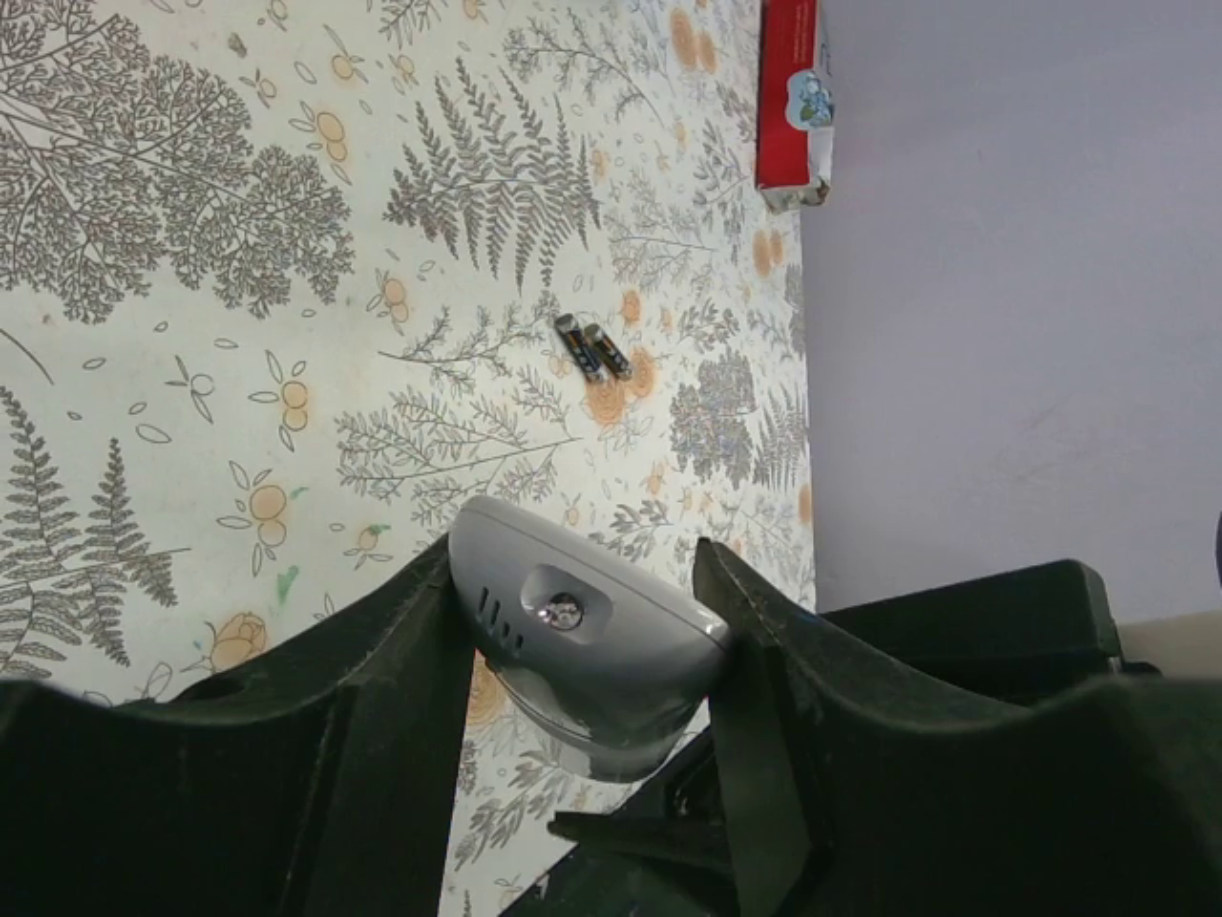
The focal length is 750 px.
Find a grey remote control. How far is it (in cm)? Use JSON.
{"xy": [583, 646], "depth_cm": 9.9}
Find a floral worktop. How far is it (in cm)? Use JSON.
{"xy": [191, 287], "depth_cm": 21.7}
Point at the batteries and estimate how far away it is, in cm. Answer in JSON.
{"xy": [592, 348], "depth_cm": 38.7}
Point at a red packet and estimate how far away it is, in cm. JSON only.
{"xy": [793, 96], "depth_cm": 61.1}
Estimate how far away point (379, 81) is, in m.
0.278
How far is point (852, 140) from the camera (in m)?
0.730
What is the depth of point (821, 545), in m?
0.786
